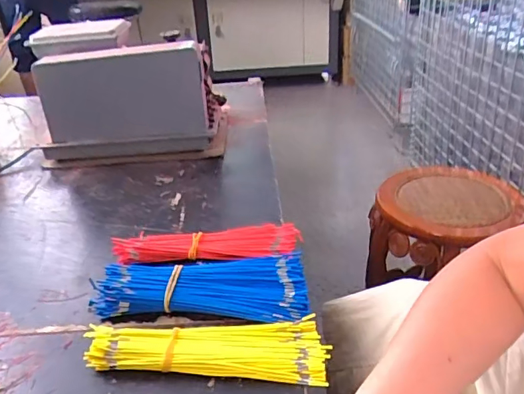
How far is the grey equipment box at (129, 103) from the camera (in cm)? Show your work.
Edges: (43, 111), (212, 92)
True size ≈ 33.1 cm
Size in the image = √((212 - 43)² + (111 - 92)²) = 170 px
Focal length ≈ 490 px
Depth = focal length · true size / size in the image = 490 · 33.1 / 170 = 95.4 cm
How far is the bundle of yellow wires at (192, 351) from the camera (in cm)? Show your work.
Edges: (84, 335), (329, 354)
True size ≈ 25.7 cm
Size in the image = √((329 - 84)² + (354 - 335)²) = 246 px
Depth = focal length · true size / size in the image = 490 · 25.7 / 246 = 51.2 cm
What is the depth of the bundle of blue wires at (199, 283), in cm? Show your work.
Edges: (88, 303), (308, 289)
True size ≈ 26.3 cm
Size in the image = √((308 - 88)² + (303 - 289)²) = 220 px
Depth = focal length · true size / size in the image = 490 · 26.3 / 220 = 58.6 cm
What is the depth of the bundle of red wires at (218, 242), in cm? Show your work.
Edges: (114, 254), (301, 236)
True size ≈ 25.7 cm
Size in the image = √((301 - 114)² + (254 - 236)²) = 188 px
Depth = focal length · true size / size in the image = 490 · 25.7 / 188 = 67.0 cm
